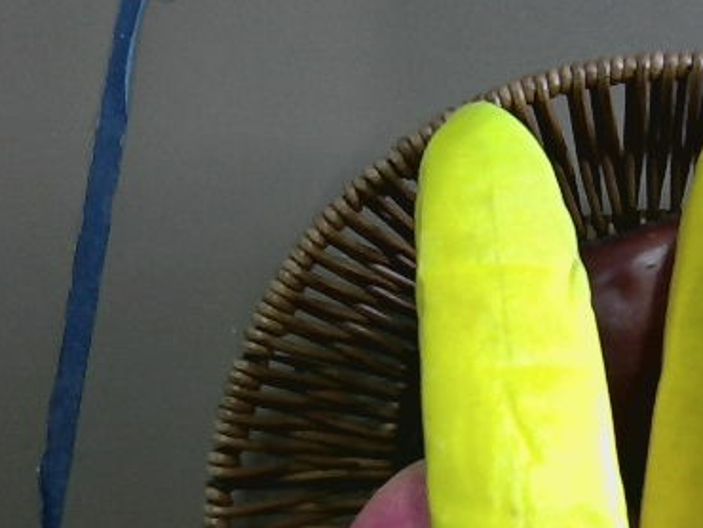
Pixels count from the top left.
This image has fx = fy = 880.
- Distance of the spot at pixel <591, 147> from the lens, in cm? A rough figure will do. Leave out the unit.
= 23
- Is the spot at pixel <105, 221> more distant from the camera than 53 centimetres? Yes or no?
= No.
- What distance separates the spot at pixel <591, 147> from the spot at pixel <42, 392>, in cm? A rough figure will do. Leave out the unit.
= 18
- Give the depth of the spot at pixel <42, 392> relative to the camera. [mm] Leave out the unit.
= 287
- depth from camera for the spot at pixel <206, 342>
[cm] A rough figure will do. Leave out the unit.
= 28
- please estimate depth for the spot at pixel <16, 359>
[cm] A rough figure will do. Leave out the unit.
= 29
